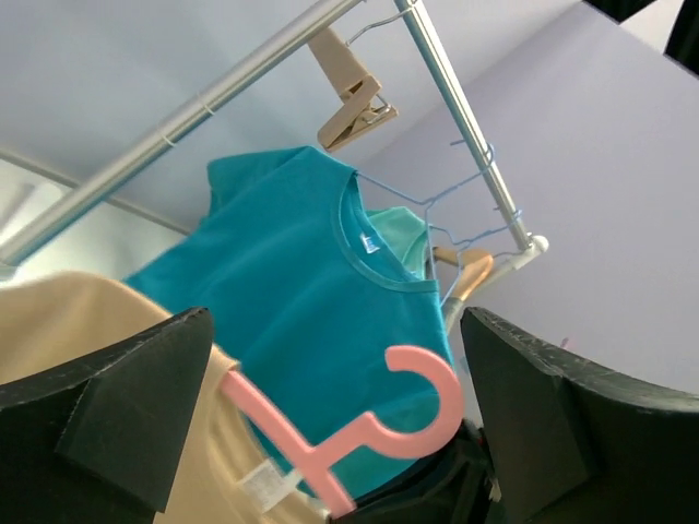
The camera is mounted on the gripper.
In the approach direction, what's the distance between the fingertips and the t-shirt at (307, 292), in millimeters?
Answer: ~230 mm
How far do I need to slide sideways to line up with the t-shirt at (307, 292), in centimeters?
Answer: left 4.9 cm
